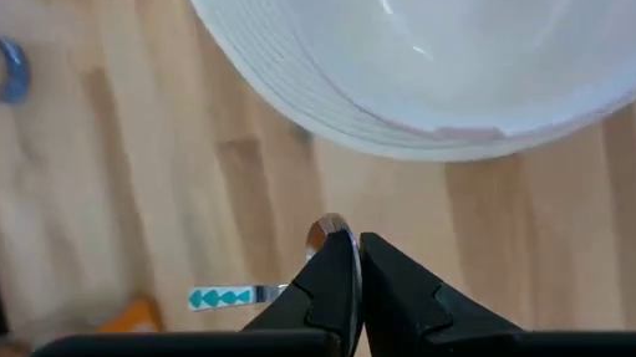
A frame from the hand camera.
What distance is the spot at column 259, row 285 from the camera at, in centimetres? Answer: The depth is 33.6 cm.
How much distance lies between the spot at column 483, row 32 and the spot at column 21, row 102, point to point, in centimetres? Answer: It's about 42.4 cm.
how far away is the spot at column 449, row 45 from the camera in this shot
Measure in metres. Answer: Approximately 0.248 m.
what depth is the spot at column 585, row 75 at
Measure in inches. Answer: Maybe 8.1 in.
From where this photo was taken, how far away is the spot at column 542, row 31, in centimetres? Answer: Around 22.2 cm.
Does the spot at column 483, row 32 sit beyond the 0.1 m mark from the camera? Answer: Yes
